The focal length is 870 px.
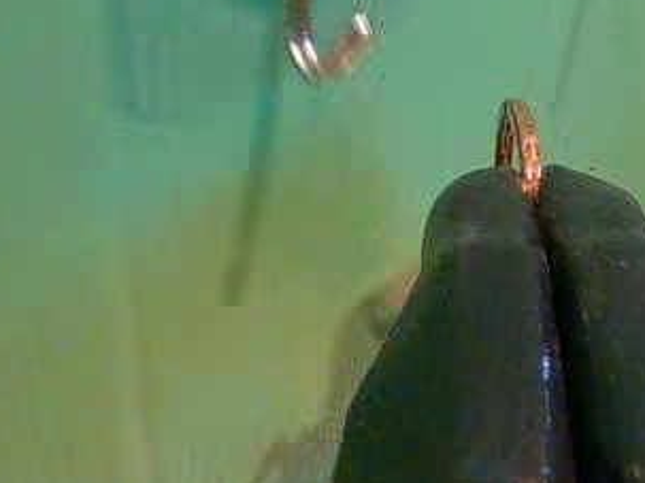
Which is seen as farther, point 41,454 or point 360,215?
point 360,215

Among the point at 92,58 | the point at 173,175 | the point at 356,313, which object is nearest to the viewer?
the point at 92,58

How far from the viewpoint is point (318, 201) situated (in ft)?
0.490

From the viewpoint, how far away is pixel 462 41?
0.154 m

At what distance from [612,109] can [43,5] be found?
17.3 cm

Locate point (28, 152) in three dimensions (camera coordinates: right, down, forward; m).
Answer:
(-0.033, -0.010, 0.104)

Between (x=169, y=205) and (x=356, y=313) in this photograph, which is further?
(x=356, y=313)

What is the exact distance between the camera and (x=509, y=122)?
0.127 meters

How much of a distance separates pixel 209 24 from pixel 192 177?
0.024m

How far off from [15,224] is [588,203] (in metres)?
0.067

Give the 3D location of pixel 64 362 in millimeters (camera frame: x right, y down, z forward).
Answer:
(-35, 16, 130)

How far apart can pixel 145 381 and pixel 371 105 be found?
5.7cm

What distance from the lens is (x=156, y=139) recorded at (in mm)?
117

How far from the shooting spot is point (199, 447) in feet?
0.552

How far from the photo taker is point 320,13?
4.85 inches

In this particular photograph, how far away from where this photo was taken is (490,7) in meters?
0.155

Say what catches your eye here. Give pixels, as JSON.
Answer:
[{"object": "key ring", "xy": [516, 139]}]

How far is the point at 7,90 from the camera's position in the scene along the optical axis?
0.097 m
